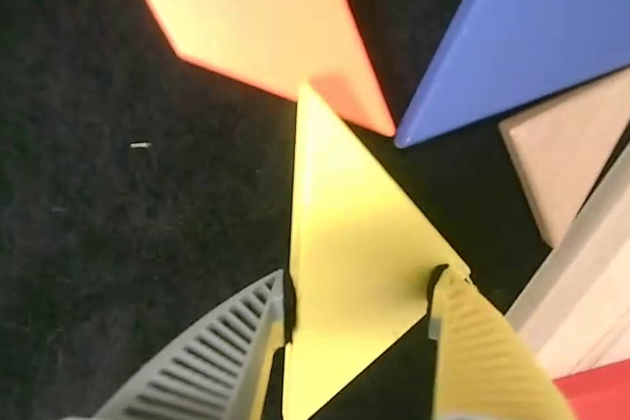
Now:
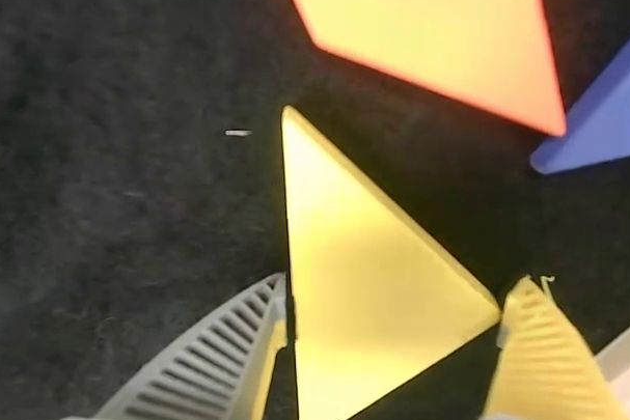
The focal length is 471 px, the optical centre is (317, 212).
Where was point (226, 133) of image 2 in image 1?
[131, 146]
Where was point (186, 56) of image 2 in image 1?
[86, 85]
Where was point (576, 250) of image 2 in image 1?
[454, 220]
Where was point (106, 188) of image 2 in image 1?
[36, 206]
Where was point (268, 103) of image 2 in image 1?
[161, 117]
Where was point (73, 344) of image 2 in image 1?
[27, 357]
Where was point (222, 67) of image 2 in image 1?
[118, 91]
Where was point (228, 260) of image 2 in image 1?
[153, 262]
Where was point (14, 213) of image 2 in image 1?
out of view
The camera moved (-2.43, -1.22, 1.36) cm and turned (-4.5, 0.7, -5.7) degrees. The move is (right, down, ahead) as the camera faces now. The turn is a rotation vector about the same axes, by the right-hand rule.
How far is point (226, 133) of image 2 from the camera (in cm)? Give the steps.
Match in image 1: (131, 146)
Lens distortion: small
Corrected for the turn = (131, 146) rotated by (4.5, -0.7, 5.7) degrees = (131, 88)
Disparity in x = 131 − 226 = -95 px
Pixels from centre = 131 − 317 = -186 px
Depth = (focal length × move right − pixels from centre × move ahead) / disparity = (471 × (-2.43) − (-186) × 1.36) / (-95) = (-1144.53 − (-252.96)) / (-95) = -891.57 / (-95) = 9.4 cm
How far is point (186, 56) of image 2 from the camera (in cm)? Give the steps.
Match in image 1: (86, 85)
Lens distortion: small
Corrected for the turn = (86, 85) rotated by (4.5, -0.7, 5.7) degrees = (89, 20)
Disparity in x = 89 − 186 = -97 px
Pixels from centre = 89 − 317 = -228 px
Depth = (focal length × move right − pixels from centre × move ahead) / disparity = (471 × (-2.43) − (-228) × 1.36) / (-97) = (-1144.53 − (-310.08)) / (-97) = -834.45 / (-97) = 8.6 cm
